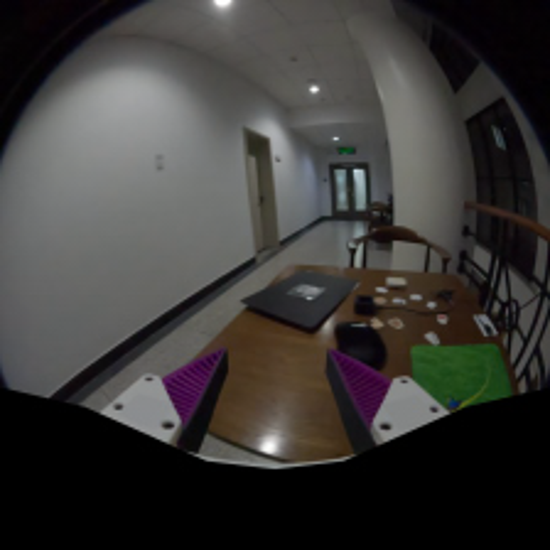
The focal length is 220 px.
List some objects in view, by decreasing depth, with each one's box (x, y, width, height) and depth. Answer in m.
- glass double door: [331, 165, 40, 54]; 6.101 m
- wooden chair: [366, 201, 24, 32]; 4.466 m
- wooden chair: [349, 226, 103, 47]; 1.206 m
- black laptop: [243, 270, 115, 61]; 0.569 m
- black power adapter: [354, 295, 24, 22]; 0.482 m
- small white card: [425, 331, 15, 15]; 0.353 m
- black computer mouse: [334, 322, 54, 49]; 0.352 m

